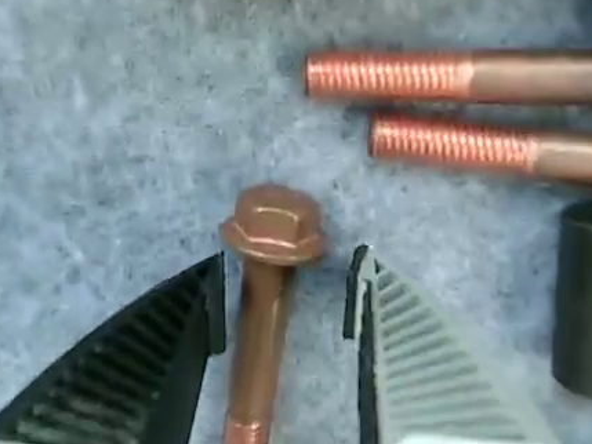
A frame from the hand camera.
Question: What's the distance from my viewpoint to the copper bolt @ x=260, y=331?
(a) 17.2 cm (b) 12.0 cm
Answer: b

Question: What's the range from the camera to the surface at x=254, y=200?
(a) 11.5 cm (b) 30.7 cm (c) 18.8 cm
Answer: a

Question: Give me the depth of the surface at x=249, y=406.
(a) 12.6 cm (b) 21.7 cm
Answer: a

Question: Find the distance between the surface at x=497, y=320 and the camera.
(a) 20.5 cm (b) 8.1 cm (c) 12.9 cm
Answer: c

